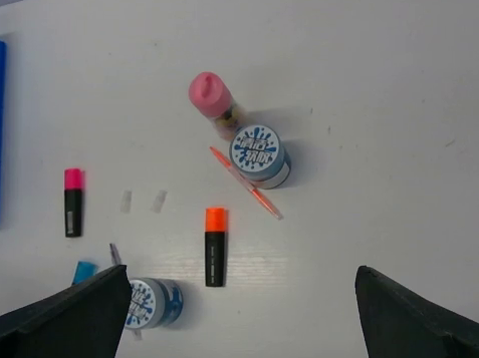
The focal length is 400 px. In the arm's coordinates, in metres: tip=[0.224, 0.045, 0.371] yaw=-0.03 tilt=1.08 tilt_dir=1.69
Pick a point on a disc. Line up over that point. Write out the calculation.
Disc: pixel (153, 303)
Spot straight below the gripper: (332, 293)
Offset right in the picture ≈ -0.205 m
Offset up in the picture ≈ -0.014 m
Picture right, in the arm's axes = (cos(yaw), sin(yaw)) = (cos(-0.03), sin(-0.03)) = (1.000, -0.030)
Picture up, in the arm's axes = (-sin(yaw), cos(yaw)) = (0.030, 1.000)
Move = offset right × picture right + offset up × picture up = -0.205 × (1.000, -0.030) + (-0.014) × (0.030, 1.000) = (-0.205, -0.008) m
New position = tip + move = (0.224, 0.045) + (-0.205, -0.008) = (0.019, 0.037) m
Length of the move = √((-0.205)² + (-0.008)²) = 0.205 m
Lined up to begin with (within 0.02 m)? 0.205 ≥ 0.02, so no
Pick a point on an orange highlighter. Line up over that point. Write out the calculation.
Orange highlighter: pixel (215, 246)
Spot straight below the gripper: (332, 293)
Offset right in the picture ≈ -0.149 m
Offset up in the picture ≈ 0.061 m
Picture right, in the arm's axes = (cos(yaw), sin(yaw)) = (cos(-0.03), sin(-0.03)) = (1.000, -0.030)
Picture up, in the arm's axes = (-sin(yaw), cos(yaw)) = (0.030, 1.000)
Move = offset right × picture right + offset up × picture up = -0.149 × (1.000, -0.030) + 0.061 × (0.030, 1.000) = (-0.147, 0.065) m
New position = tip + move = (0.224, 0.045) + (-0.147, 0.065) = (0.077, 0.110) m
Length of the move = √((-0.147)² + 0.065²) = 0.161 m
Lined up to begin with (within 0.02 m)? 0.161 ≥ 0.02, so no
